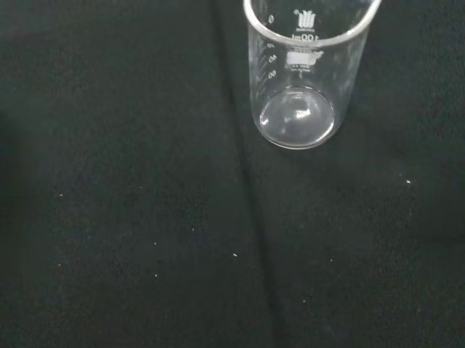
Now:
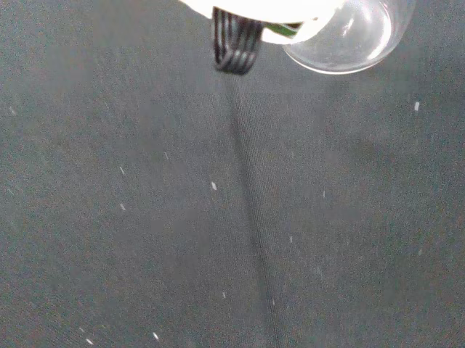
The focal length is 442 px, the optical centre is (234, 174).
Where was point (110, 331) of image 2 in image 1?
out of view
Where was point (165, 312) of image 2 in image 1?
out of view
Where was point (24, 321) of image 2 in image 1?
out of view
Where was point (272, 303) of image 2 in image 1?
out of view
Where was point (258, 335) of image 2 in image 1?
out of view
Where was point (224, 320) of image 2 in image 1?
out of view
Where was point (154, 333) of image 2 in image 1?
out of view
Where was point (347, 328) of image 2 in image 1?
out of view
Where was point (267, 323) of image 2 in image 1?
out of view
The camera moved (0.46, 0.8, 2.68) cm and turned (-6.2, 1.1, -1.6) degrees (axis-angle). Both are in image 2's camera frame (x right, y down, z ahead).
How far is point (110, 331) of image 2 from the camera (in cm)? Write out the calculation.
Same point in image 1: out of view, so can't triangulate
Depth by eye ≈ 17.1 cm
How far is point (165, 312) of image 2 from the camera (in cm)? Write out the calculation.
Same point in image 1: out of view, so can't triangulate
Depth by eye ≈ 17.3 cm
